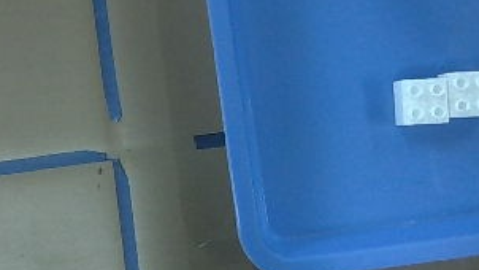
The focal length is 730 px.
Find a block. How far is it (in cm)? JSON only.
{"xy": [422, 99], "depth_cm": 51.8}
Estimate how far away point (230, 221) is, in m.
0.53
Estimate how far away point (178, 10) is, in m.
0.54
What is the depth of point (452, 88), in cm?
51.8
